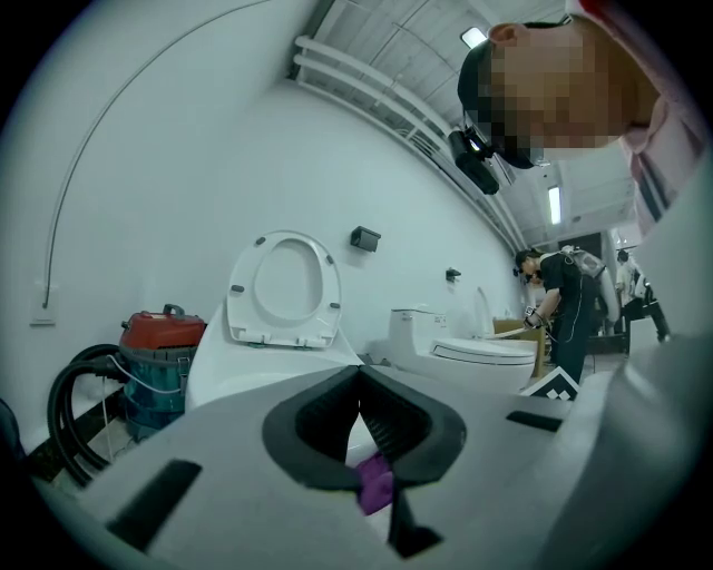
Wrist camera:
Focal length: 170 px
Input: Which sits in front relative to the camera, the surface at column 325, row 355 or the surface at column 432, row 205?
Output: the surface at column 325, row 355
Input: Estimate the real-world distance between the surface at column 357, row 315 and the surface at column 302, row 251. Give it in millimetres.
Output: 582 mm
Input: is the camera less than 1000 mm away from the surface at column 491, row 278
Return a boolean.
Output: false
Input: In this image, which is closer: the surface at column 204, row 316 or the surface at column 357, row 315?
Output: the surface at column 204, row 316
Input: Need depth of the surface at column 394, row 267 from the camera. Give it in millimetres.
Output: 1272 mm
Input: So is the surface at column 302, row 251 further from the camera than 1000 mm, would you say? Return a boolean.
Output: false
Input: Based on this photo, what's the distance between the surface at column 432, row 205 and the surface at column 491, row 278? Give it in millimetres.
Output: 1787 mm
